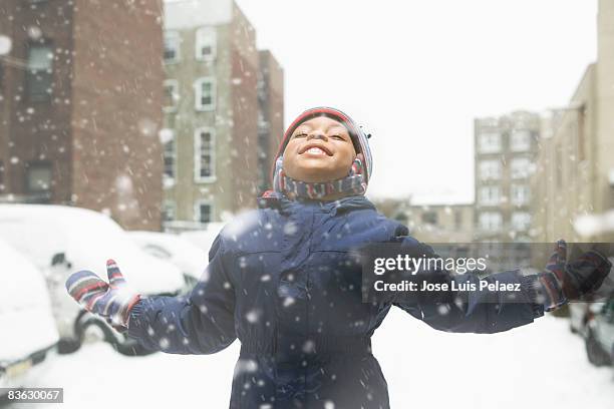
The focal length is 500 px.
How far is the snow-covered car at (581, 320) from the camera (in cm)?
437.5
